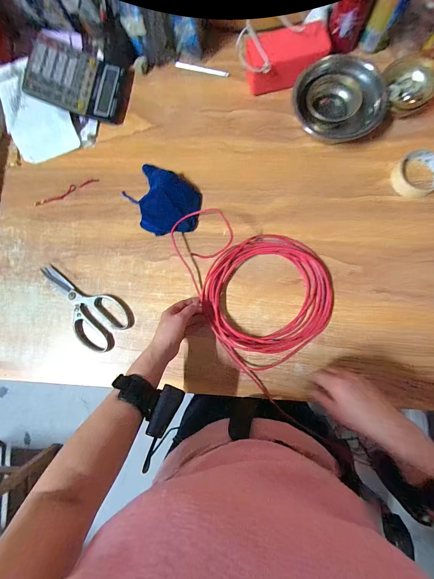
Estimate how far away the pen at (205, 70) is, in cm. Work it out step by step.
Opposite edges: (174, 64), (229, 75)
True size across the view ~ 12.6 cm
Apparent size = sqrt((229 - 174)**2 + (75 - 64)**2) = 56 px
Focal length ~ 260 px
Depth = focal length * true size / apparent size = 260 * 12.6 / 56 = 58.5 cm
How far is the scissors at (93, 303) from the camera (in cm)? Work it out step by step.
Opposite edges: (48, 265), (122, 331)
True size across the view ~ 20.4 cm
Apparent size = sqrt((122 - 48)**2 + (331 - 265)**2) = 99 px
Depth = focal length * true size / apparent size = 260 * 20.4 / 99 = 53.6 cm
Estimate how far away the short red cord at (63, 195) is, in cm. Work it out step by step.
Opposite edges: (37, 206), (93, 178)
True size across the view ~ 13.7 cm
Apparent size = sqrt((93 - 37)**2 + (206 - 178)**2) = 63 px
Depth = focal length * true size / apparent size = 260 * 13.7 / 63 = 56.5 cm
